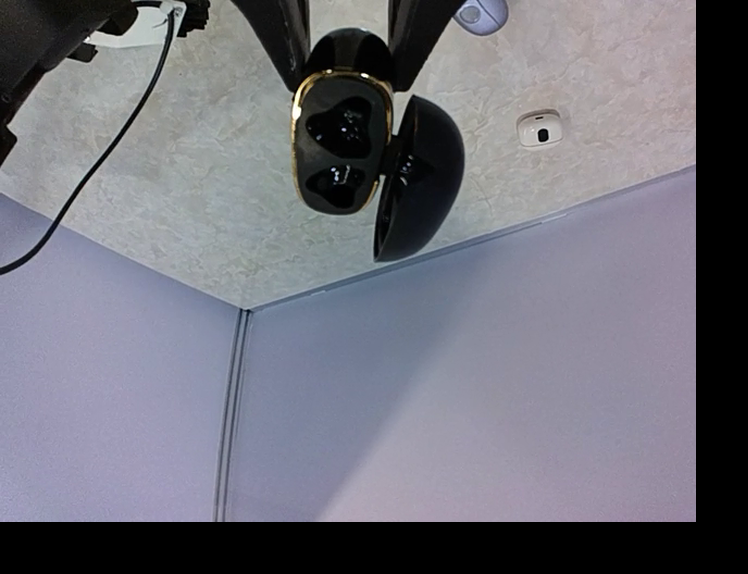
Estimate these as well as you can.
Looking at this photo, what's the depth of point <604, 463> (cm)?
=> 35.5
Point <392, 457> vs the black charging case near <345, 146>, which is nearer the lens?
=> black charging case near <345, 146>
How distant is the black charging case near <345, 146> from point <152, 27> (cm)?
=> 23.1
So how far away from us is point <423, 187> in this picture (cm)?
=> 7.8
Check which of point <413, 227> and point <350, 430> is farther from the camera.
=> point <350, 430>
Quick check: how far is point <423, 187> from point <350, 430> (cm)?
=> 64.6
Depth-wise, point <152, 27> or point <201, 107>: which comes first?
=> point <152, 27>
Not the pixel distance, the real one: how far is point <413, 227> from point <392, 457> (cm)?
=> 58.0
